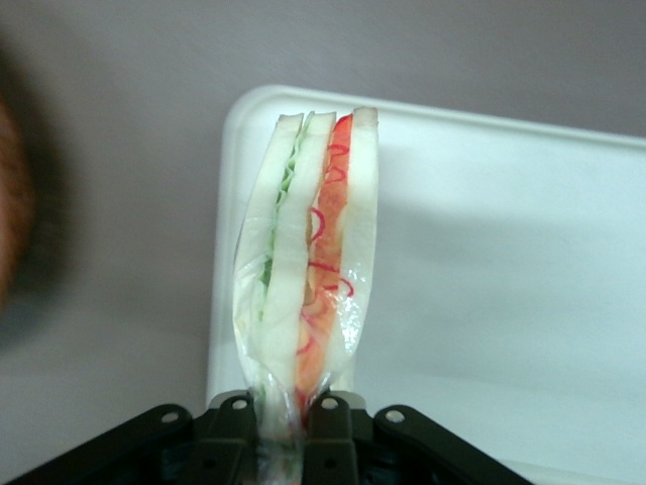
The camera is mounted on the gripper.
(1) Please report the distance between the lens and the sandwich at (308,253). I need it in millimetres. Roughly is fine.
Solution: 140
(2) Is it the case that the surface at (528,468) is closer to the camera than the surface at (316,198)?
Solution: Nope.
(3) What's farther from the viewpoint: the surface at (328,371) or the surface at (127,236)?
Solution: surface at (127,236)
(4) How far is the surface at (253,118) from where the picture was taken (millimetres)? Roughly is fine.
Solution: 254
(5) Depth of the surface at (216,17) from the viewer (millimetres)? Roughly is fine.
Solution: 241
(6) Please tell me the depth of the surface at (604,411) as seen from the camera. I need it in millimetres. Roughly is fine.
Solution: 290
